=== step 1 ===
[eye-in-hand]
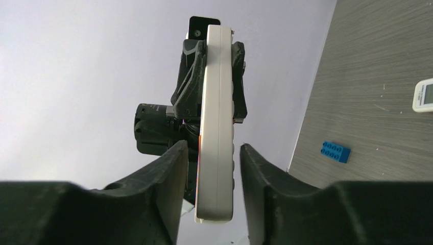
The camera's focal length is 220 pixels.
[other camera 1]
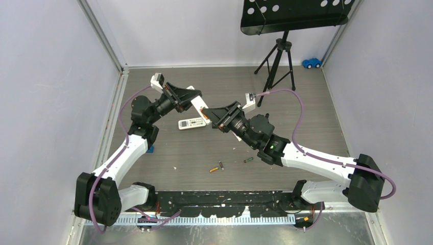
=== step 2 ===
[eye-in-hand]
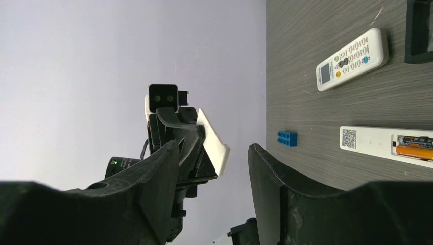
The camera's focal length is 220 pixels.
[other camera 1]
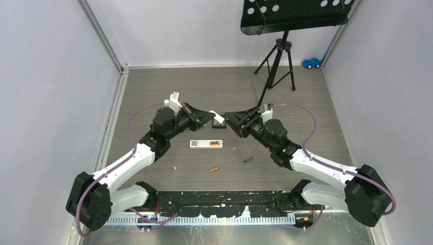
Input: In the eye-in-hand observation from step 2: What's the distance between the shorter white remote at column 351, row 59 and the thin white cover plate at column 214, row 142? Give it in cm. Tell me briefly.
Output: Roughly 25.4 centimetres.
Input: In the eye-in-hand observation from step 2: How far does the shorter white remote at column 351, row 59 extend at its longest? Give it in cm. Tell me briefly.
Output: close to 12.6 centimetres
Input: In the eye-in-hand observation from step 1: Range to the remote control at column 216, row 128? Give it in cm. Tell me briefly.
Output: Close to 13.4 centimetres.
